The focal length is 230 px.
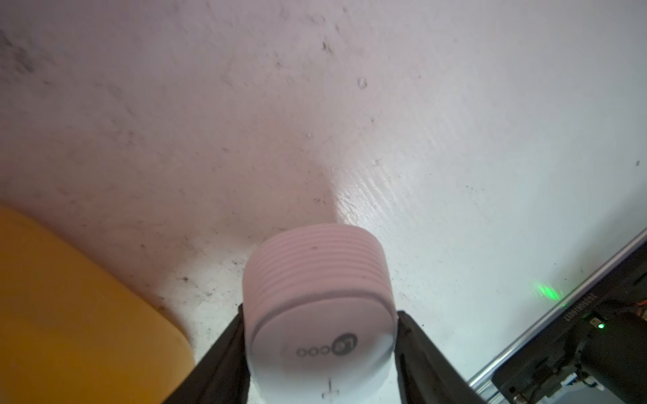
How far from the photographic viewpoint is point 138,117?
89 millimetres

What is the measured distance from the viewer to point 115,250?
0.103 m

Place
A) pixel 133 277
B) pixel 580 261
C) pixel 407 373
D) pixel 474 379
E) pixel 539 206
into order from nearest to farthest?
1. pixel 407 373
2. pixel 133 277
3. pixel 539 206
4. pixel 580 261
5. pixel 474 379

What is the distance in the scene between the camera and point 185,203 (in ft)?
0.338

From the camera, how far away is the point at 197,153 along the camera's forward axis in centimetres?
9.7

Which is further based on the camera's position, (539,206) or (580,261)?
(580,261)

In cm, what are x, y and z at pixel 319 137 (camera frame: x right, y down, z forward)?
(-0.2, -2.7, 10.6)

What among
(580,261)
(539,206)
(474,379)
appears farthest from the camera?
(474,379)

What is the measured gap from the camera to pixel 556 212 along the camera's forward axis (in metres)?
0.159

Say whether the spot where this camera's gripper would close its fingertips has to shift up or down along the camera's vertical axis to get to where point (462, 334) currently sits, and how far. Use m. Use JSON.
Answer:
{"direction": "down", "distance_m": 0.052}

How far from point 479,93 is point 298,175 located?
101 mm

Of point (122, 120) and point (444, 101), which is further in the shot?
point (444, 101)

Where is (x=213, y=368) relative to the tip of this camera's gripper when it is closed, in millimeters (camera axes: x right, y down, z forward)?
(-33, -4, -29)

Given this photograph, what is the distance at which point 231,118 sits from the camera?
9.6 cm

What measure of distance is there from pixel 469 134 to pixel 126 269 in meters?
0.185

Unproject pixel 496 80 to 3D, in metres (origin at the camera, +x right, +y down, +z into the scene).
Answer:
(0.088, -0.057, 0.116)

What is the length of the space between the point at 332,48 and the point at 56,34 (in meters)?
0.097

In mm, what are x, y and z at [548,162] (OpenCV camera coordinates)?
(141, -21, 142)

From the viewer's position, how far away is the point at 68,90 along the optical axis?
0.082m

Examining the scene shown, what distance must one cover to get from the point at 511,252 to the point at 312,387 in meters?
0.162

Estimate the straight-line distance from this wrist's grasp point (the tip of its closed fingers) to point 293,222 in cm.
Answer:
4.8

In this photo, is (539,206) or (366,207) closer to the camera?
(366,207)

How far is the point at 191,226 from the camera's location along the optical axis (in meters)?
0.107

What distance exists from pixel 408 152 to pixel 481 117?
44 mm

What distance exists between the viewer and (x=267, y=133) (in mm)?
101

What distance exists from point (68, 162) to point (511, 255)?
25.2 cm

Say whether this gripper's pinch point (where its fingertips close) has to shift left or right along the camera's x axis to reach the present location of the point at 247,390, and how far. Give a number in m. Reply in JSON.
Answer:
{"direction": "left", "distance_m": 0.030}
